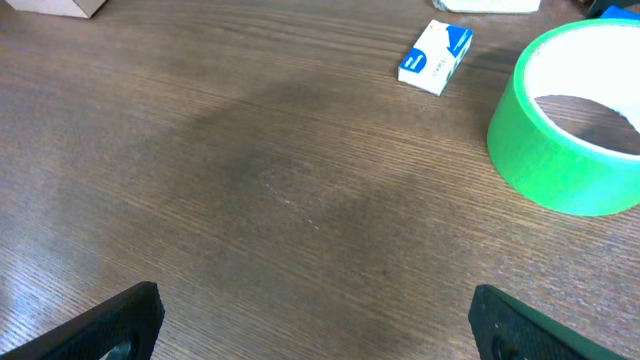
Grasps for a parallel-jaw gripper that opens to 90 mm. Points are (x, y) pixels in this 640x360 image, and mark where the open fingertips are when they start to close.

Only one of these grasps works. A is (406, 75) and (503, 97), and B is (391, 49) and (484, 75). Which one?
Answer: B

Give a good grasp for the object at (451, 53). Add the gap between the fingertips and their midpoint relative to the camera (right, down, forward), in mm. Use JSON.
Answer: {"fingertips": [[400, 51], [472, 73]], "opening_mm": 54, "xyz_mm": [85, -84, 232]}

